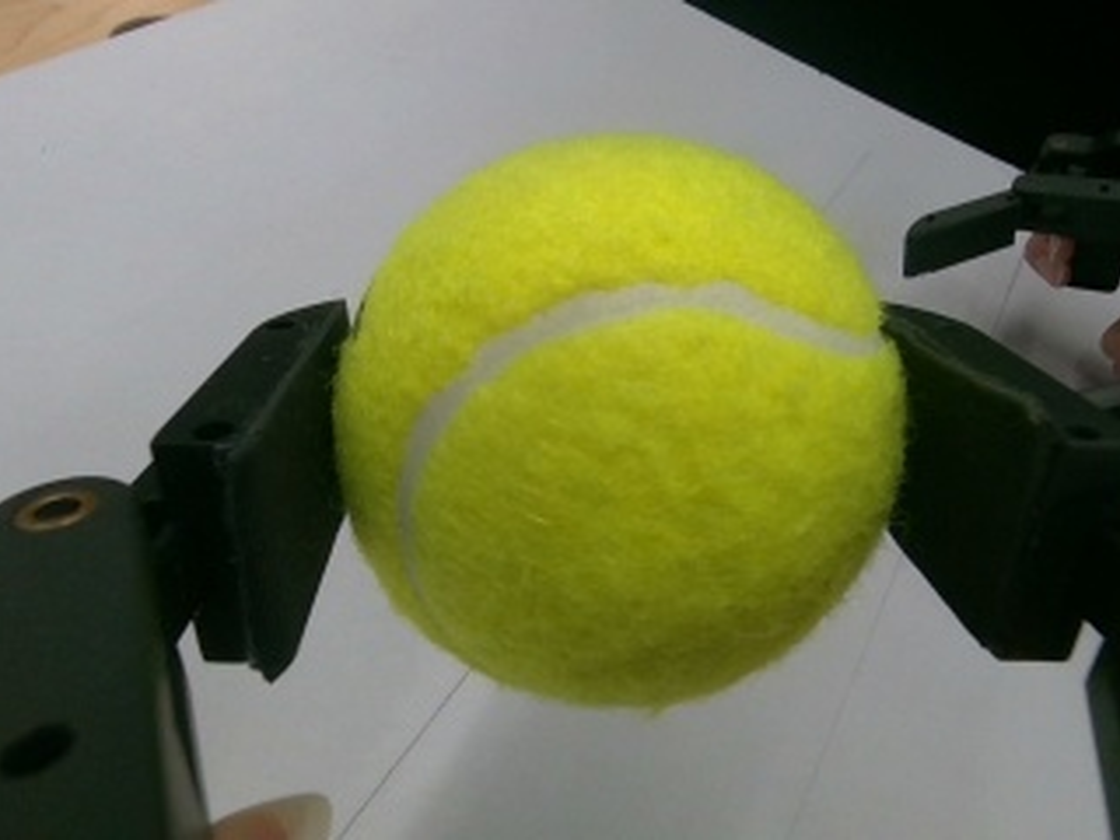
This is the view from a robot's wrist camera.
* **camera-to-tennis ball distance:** 2.9 inches
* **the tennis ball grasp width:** 2.6 inches
